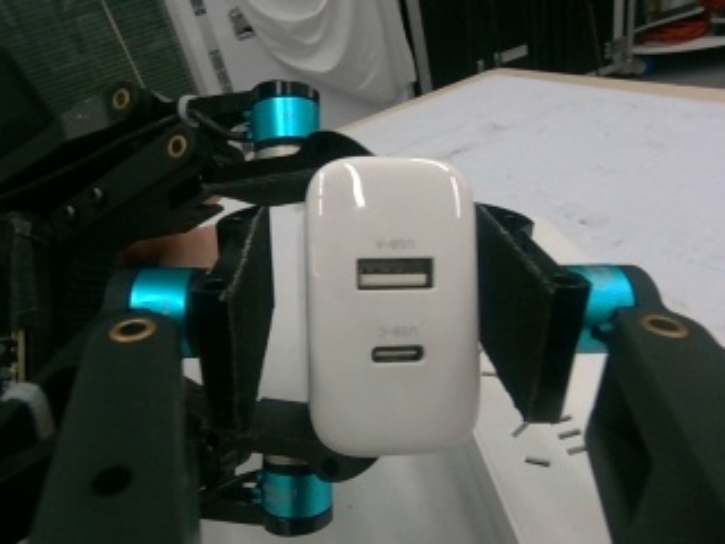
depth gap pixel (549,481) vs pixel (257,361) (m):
0.071
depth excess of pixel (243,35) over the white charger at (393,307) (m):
1.513
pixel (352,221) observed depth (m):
0.075
